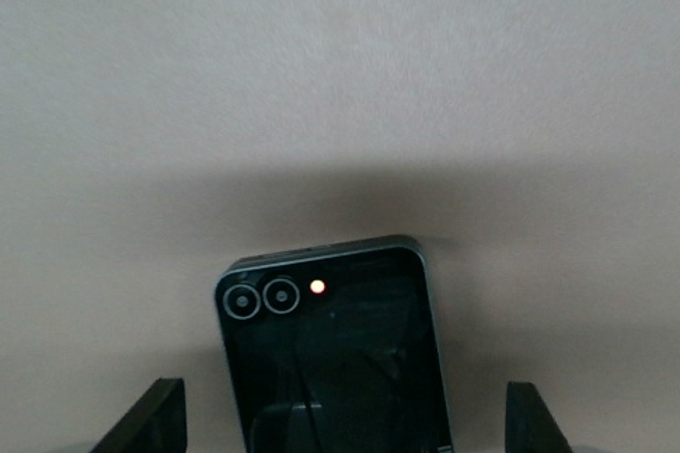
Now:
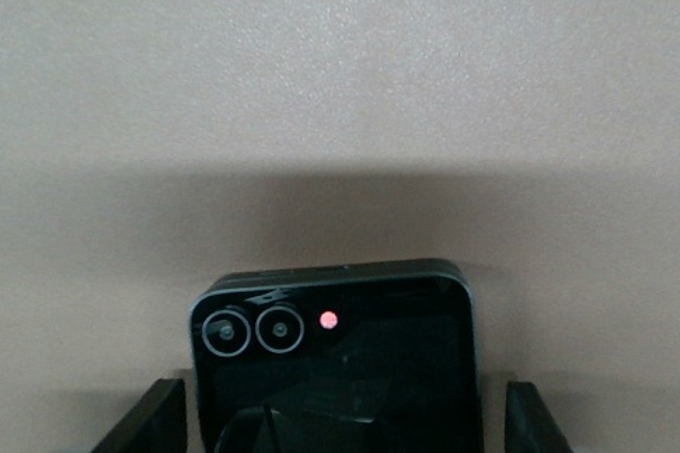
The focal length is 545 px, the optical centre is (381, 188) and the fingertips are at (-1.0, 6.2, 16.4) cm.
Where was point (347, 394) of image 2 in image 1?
[335, 341]
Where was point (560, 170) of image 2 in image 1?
[494, 160]
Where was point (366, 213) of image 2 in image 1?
[343, 203]
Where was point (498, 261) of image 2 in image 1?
[449, 233]
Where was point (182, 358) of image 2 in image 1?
[212, 323]
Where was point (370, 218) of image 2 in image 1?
[347, 206]
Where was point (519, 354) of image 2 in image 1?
[470, 304]
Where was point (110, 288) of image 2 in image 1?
[151, 273]
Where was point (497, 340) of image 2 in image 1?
[452, 294]
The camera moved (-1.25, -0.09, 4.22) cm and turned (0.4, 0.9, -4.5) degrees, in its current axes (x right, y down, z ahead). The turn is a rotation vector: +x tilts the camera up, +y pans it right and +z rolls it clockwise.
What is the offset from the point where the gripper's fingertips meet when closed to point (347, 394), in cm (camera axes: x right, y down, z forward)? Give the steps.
Match in image 1: (335, 341)
Lens distortion: small
Corrected for the turn = (335, 341) rotated by (-0.4, -0.9, 4.5) degrees = (314, 341)
Disparity in y = 341 - 394 = -53 px
Pixels from centre = 341 - 188 = 153 px
Depth = (focal length × move down - pixels from centre × move ahead) / disparity = (545 × (-0.09) - 153 × 4.22) / (-53) = (-49.05 - 645.66) / (-53) = -694.71 / (-53) = 13.1 cm
Right of the camera = (x - centre x) × depth / focal length = (347 - 381) × 13.1 / 545 = -0.8 cm
Down from the camera = (y - centre y) × depth / focal length = (394 - 188) × 13.1 / 545 = 5.0 cm
From the fingertips = (right, down, depth) - fingertips = (-0.8, 5.0, 13.1) - (-1.0, 6.2, 16.4) = (0.2, -1.2, -3.3) cm
Is that point where the fingertips would close? maybe
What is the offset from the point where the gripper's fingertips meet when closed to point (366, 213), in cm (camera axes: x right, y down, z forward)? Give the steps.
Match in image 1: (343, 203)
Lens distortion: small
Corrected for the turn = (343, 203) rotated by (-0.4, -0.9, 4.5) degrees = (333, 203)
Disparity in x = 333 - 366 = -33 px
Pixels from centre = 333 - 381 = -48 px
Depth = (focal length × move right - pixels from centre × move ahead) / disparity = (545 × (-1.25) - (-48) × 4.22) / (-33) = (-681.25 - (-202.56)) / (-33) = -478.69 / (-33) = 14.5 cm
Right of the camera = (x - centre x) × depth / focal length = (366 - 381) × 14.5 / 545 = -0.4 cm
Down from the camera = (y - centre y) × depth / focal length = (213 - 188) × 14.5 / 545 = 0.7 cm
From the fingertips = (right, down, depth) - fingertips = (-0.4, 0.7, 14.5) - (-1.0, 6.2, 16.4) = (0.6, -5.5, -1.9) cm
Is that point where the fingertips would close? no
